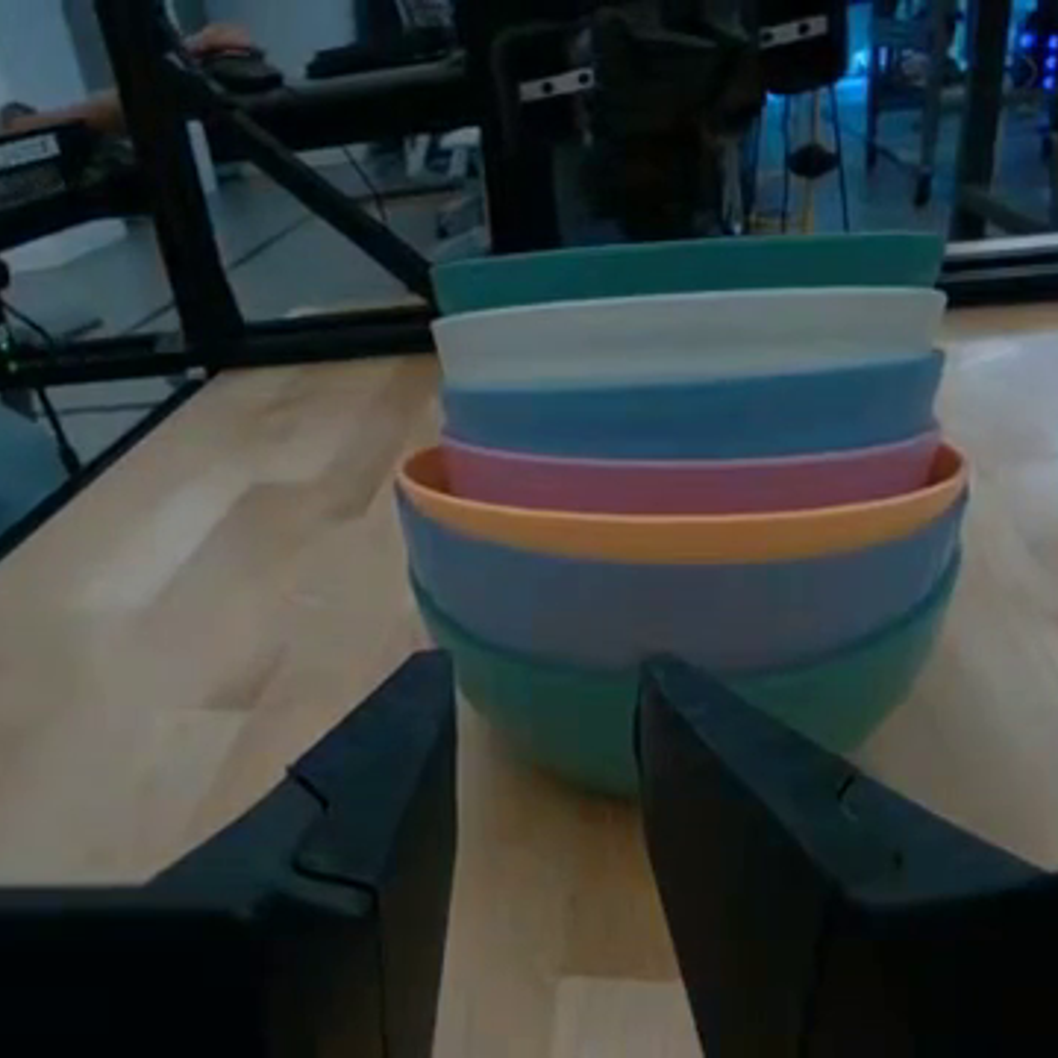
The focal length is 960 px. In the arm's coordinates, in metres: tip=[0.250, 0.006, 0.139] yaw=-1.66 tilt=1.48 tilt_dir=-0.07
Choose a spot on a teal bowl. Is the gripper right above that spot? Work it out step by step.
Teal bowl: pixel (562, 718)
Going straight down, the gripper lands: below the image
Error right in the image ≈ 0.008 m
Error up in the image ≈ 0.120 m
Image right, in the arm's axes = (cos(yaw), sin(yaw)) = (cos(-1.66), sin(-1.66)) = (-0.089, -0.996)
Image up, in the arm's axes = (-sin(yaw), cos(yaw)) = (0.996, -0.089)
Move = error right × image right + error up × image up = 0.008 × (-0.089, -0.996) + 0.120 × (0.996, -0.089) = (0.119, -0.019) m
New position = tip + move = (0.250, 0.006) + (0.119, -0.019) = (0.369, -0.013) m
Distance to move = √(0.119² + (-0.019)²) = 0.121 m
Lined up (within 0.02 m)? 0.121 ≥ 0.02, so no
